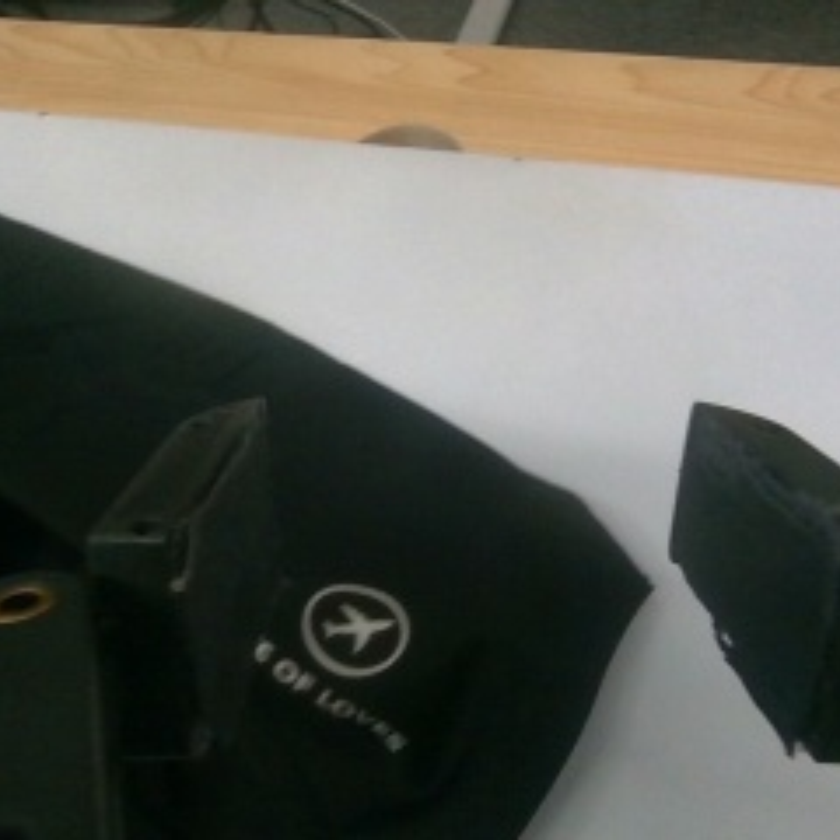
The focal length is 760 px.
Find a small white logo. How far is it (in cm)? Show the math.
Location: (355, 621)
Edges: (302, 631), (407, 631)
Span in pixels = 407 - 302 = 105 px
True span ≈ 2.4 cm
Distance from the camera = focal length · true span / span in pixels = 760 · 2.4 / 105 = 17.4 cm
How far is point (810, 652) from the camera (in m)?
0.072
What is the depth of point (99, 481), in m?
0.209
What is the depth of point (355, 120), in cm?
32.4
